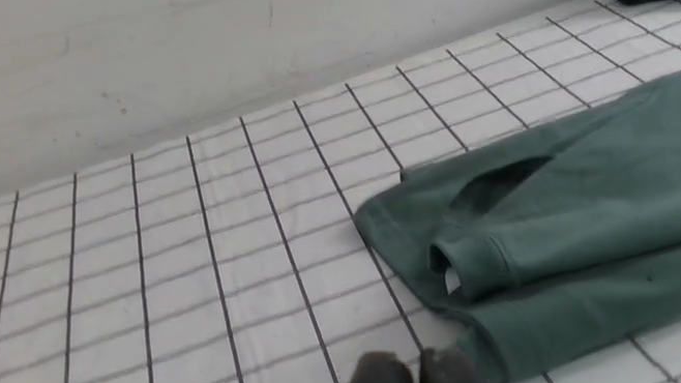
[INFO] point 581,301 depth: 44.1 cm
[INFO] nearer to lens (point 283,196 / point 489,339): Point 489,339
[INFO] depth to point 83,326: 59.0 cm
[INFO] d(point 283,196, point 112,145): 20.2 cm
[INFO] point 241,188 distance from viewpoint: 69.2 cm
